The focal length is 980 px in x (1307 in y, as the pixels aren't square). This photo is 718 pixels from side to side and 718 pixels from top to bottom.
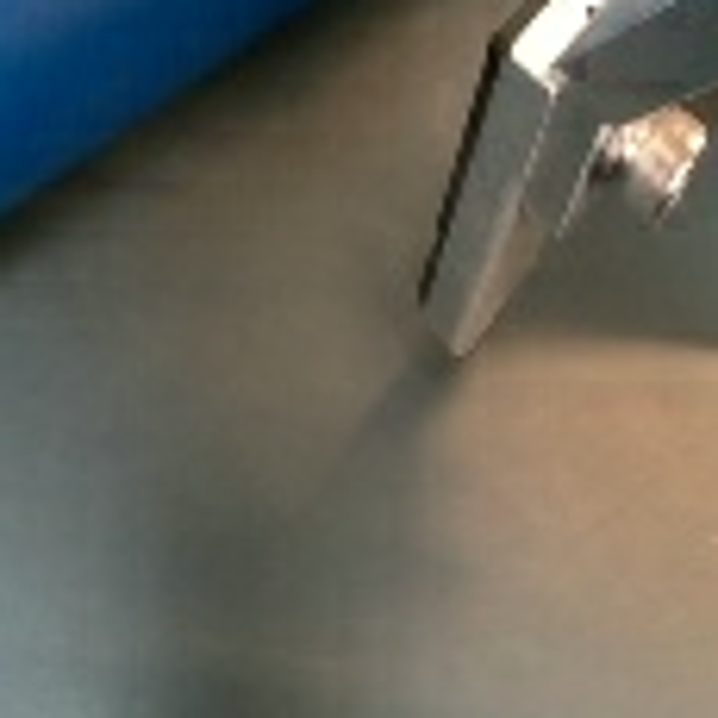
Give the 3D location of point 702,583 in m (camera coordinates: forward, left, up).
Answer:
(0.140, -0.044, -0.021)

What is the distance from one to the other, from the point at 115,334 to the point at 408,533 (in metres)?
0.045

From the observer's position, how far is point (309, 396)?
0.138m

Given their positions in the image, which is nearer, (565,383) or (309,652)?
(309,652)

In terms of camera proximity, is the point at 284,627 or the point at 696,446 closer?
the point at 284,627

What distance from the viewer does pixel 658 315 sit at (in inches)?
6.07

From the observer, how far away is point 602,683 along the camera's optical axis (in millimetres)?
132

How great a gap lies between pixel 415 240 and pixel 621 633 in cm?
4.9

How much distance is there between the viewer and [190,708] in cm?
12.0

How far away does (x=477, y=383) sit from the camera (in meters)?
0.144

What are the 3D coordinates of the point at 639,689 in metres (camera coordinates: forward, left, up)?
(0.133, -0.034, -0.030)

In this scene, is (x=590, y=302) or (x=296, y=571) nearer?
(x=296, y=571)

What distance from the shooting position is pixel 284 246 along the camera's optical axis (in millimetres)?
146

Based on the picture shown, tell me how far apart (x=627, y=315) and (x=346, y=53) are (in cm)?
5.3

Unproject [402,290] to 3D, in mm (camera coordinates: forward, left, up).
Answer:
(148, -6, 8)

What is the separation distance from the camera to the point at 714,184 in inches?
6.50

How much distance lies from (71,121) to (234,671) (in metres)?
0.057

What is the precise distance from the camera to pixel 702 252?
0.160 meters

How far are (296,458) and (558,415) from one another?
0.123 ft

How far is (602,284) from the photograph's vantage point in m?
0.154

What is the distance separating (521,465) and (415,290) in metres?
0.024
